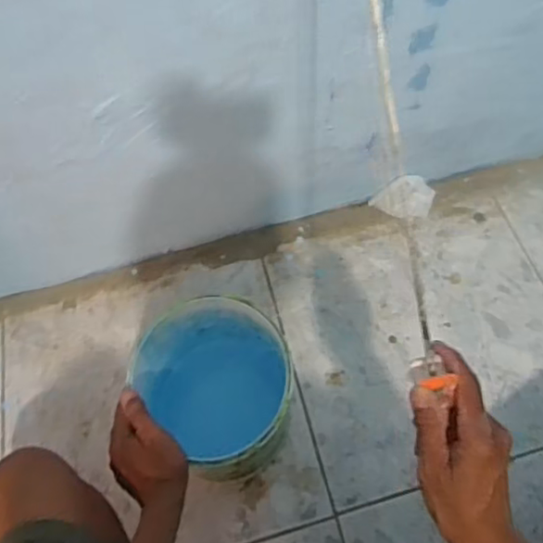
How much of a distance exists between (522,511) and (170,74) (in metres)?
0.692

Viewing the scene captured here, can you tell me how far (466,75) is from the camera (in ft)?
2.393

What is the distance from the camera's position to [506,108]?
0.833 meters

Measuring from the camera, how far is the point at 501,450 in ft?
1.439

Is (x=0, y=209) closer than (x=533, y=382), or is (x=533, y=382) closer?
(x=0, y=209)

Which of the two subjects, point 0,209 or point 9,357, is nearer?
point 0,209

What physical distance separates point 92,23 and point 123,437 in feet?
1.373

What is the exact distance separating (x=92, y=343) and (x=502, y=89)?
699 mm

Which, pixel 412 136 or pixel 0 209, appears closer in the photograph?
pixel 0 209

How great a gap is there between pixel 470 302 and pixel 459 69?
0.356 metres

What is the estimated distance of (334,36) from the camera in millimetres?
592

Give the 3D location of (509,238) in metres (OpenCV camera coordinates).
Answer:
(0.375, -0.062, 0.929)

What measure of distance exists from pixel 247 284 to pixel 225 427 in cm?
20.0

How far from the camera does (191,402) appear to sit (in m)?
0.844

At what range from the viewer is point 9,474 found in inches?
25.45

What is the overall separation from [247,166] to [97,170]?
198 millimetres

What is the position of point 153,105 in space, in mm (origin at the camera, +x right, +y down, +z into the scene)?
(-132, -188, 617)

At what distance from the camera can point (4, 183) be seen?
2.218ft

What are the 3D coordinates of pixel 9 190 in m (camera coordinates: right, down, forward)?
(-0.316, -0.104, 0.691)

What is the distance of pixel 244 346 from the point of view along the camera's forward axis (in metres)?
0.857

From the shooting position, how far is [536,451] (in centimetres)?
83.0
